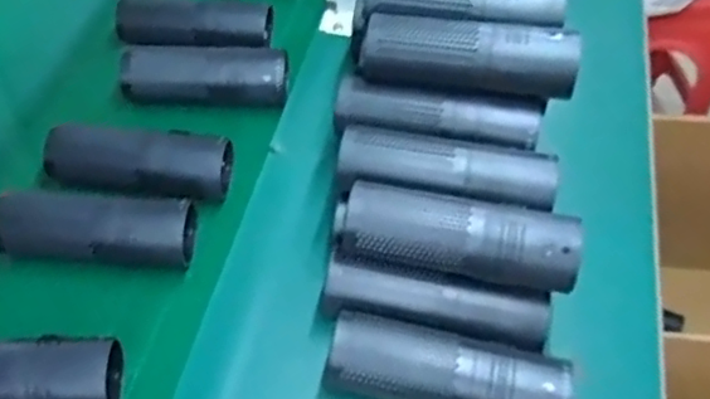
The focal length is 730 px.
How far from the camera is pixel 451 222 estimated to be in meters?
0.524

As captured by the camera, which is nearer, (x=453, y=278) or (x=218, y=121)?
(x=453, y=278)

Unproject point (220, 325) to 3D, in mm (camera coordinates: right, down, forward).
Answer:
(-109, 101, 594)

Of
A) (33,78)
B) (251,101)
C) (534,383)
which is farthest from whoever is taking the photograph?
(33,78)

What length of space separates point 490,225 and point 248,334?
0.209m

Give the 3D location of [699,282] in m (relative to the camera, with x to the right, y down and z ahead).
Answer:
(0.640, 0.152, 1.455)

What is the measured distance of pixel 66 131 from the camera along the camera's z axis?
24.91 inches

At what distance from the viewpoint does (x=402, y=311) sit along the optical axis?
550 millimetres

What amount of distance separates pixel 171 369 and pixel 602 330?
0.351m

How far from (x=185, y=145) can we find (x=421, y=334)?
0.834ft

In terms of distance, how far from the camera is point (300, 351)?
0.577m

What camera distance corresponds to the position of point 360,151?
569mm

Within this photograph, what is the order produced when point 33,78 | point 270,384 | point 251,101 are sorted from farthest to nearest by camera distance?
point 33,78 > point 251,101 > point 270,384

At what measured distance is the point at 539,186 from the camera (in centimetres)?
54.3

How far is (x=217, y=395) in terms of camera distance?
21.97 inches

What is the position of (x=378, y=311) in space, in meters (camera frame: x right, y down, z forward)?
(0.016, 0.082, 0.553)

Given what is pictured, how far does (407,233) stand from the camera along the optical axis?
0.525 metres

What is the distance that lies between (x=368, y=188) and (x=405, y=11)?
0.535 ft

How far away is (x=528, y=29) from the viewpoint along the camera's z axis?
1.874 ft

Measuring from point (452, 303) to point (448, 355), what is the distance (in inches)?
1.69

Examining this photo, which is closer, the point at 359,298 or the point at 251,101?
the point at 359,298

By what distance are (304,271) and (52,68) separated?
2.145 ft

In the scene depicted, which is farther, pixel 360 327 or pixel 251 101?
pixel 251 101
